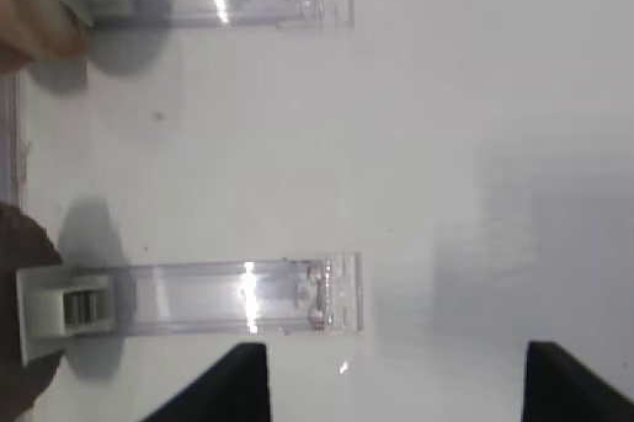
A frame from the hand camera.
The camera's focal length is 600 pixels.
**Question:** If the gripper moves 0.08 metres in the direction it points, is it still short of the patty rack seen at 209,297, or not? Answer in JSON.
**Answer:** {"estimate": true}

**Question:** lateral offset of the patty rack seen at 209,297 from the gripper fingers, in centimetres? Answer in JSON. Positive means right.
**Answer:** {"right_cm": -9.1}

